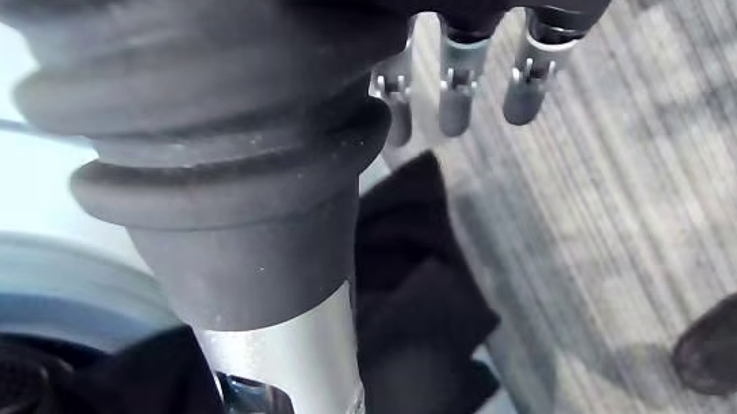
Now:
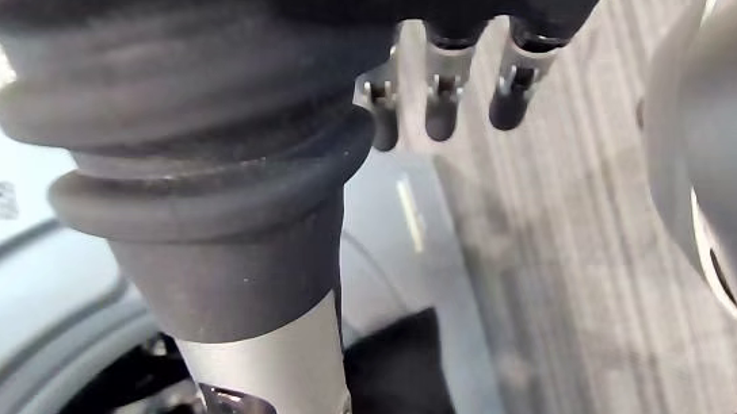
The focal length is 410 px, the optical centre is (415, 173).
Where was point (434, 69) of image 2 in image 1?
moved
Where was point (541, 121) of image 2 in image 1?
out of view
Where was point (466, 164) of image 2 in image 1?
hidden
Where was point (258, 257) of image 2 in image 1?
on the gripper
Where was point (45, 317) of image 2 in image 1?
out of view
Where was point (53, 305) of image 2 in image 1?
out of view
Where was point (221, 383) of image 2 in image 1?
on the gripper
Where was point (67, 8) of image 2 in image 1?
on the gripper
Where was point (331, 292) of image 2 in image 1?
on the gripper
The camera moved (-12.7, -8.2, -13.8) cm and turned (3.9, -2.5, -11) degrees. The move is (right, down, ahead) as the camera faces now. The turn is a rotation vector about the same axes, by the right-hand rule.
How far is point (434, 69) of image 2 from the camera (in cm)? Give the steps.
Same point in image 1: it moved, so can't triangulate
Depth by eye ≈ 14.2 cm
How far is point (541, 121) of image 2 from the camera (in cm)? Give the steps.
Same point in image 1: out of view, so can't triangulate
Depth by eye ≈ 60.3 cm
